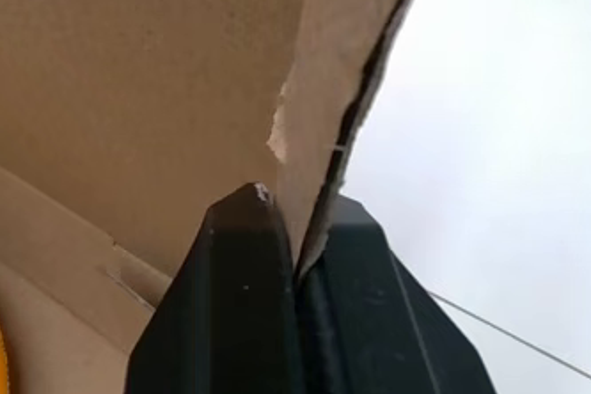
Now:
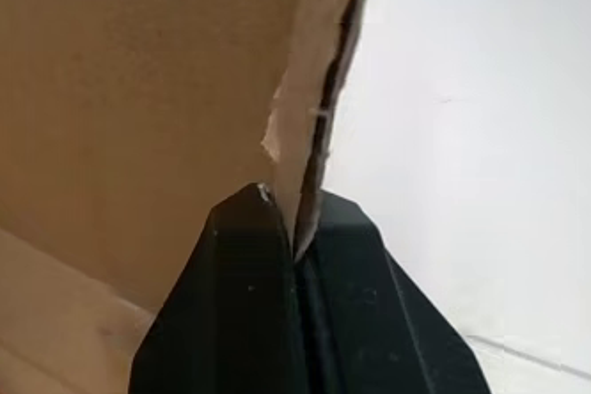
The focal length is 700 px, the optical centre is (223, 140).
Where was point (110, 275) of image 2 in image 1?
hidden
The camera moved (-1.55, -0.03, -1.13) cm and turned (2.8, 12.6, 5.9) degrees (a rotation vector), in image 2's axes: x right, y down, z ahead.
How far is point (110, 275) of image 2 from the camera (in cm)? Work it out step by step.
In image 1: hidden, so can't triangulate
Estimated depth ~ 23.1 cm
